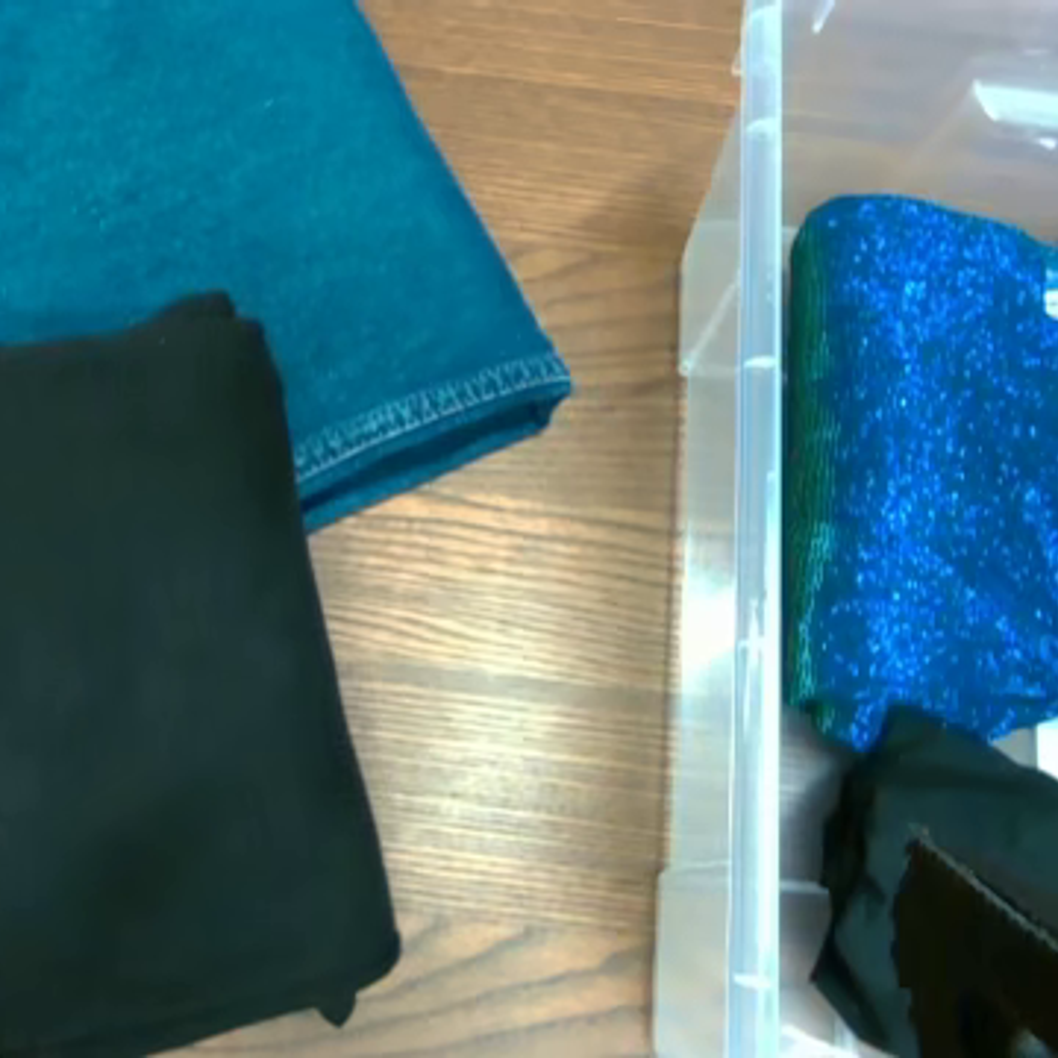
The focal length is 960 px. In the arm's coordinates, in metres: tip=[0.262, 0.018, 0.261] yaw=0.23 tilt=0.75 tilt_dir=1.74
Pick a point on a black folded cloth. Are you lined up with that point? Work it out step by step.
Black folded cloth: pixel (124, 677)
Going straight down, the gripper lands at: (385, 834)
Gap right in the image ≈ -0.084 m
Gap up in the image ≈ 0.047 m
Image right, in the arm's axes = (cos(yaw), sin(yaw)) = (cos(0.23), sin(0.23)) = (0.974, 0.228)
Image up, in the arm's axes = (-sin(yaw), cos(yaw)) = (-0.228, 0.974)
Move = gap right × image right + gap up × image up = -0.084 × (0.974, 0.228) + 0.047 × (-0.228, 0.974) = (-0.093, 0.027) m
Target = tip + move = (0.262, 0.018) + (-0.093, 0.027) = (0.169, 0.045) m
Distance to move = √((-0.093)² + 0.027²) = 0.097 m
Lined up (within 0.02 m)? 0.097 ≥ 0.02, so no
